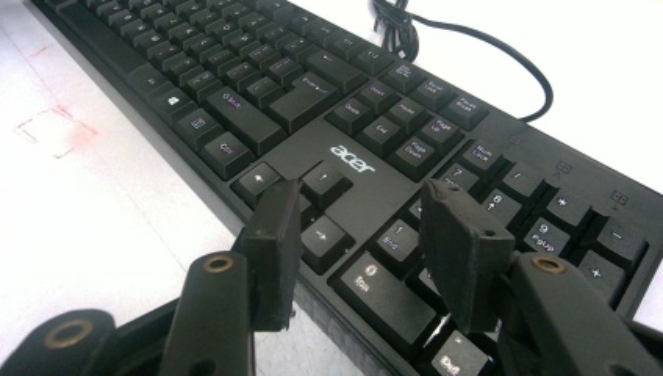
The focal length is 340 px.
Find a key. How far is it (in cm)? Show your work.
Pixel: (385, 301)
Endpoints: (349, 268), (425, 339)
Size in pixels = √((425 - 349)² + (339 - 268)²) = 104 px
True size ≈ 3.3 cm
Distance = focal length × true size / size in pixels = 340 × 3.3 / 104 = 10.8 cm
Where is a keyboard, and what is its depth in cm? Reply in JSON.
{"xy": [274, 97], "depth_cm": 17.6}
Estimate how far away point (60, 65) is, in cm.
22.8
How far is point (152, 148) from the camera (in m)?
0.18
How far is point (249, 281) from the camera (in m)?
0.07
